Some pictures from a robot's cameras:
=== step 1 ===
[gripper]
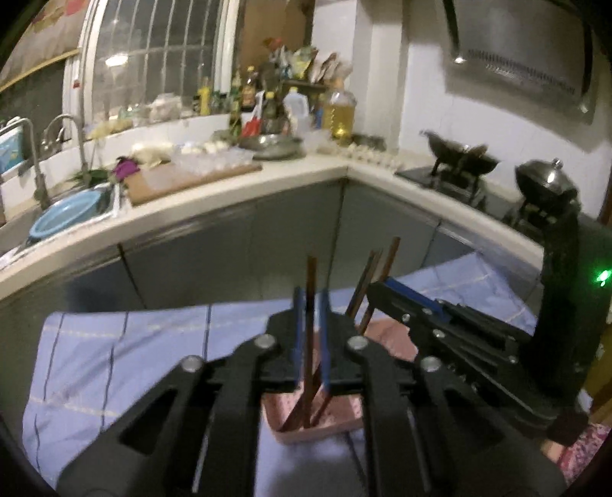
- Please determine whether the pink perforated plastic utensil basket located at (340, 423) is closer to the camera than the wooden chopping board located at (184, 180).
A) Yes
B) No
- A
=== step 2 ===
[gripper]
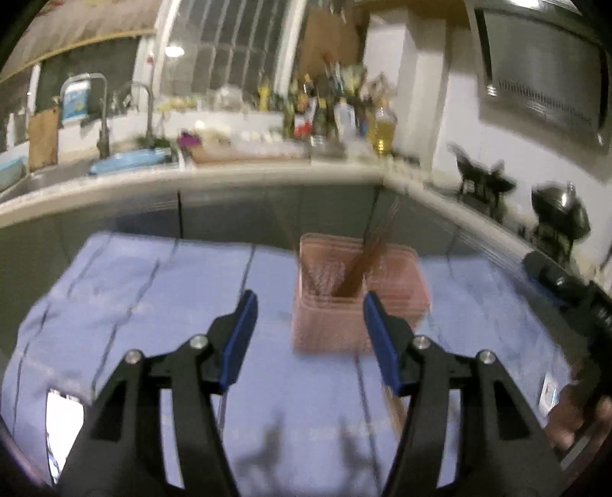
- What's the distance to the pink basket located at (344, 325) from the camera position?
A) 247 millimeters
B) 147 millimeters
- A
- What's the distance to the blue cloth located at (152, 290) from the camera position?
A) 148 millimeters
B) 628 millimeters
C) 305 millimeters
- C
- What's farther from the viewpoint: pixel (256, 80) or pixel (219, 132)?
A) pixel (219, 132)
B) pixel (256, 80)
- B
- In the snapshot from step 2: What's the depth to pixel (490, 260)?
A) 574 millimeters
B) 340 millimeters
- A
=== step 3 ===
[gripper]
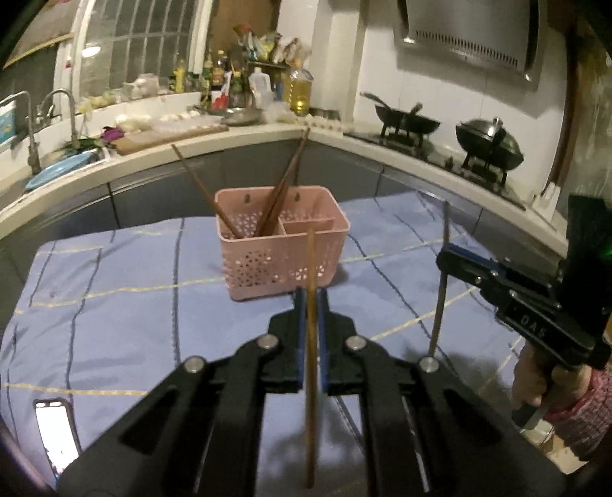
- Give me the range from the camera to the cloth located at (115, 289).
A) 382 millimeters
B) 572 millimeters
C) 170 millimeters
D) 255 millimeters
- D
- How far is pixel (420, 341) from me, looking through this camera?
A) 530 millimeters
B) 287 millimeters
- B
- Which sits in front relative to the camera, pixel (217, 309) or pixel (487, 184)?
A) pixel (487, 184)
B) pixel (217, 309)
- B
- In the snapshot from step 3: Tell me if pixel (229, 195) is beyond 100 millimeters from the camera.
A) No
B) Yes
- B
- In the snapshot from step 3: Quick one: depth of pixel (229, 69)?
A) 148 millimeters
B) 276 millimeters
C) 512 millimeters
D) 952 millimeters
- D
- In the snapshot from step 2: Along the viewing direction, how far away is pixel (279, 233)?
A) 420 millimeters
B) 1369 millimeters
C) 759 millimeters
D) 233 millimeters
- C
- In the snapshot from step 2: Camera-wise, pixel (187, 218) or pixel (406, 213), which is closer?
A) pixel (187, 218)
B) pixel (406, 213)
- A
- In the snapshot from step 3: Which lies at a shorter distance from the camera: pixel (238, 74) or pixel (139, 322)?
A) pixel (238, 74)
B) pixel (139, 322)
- B
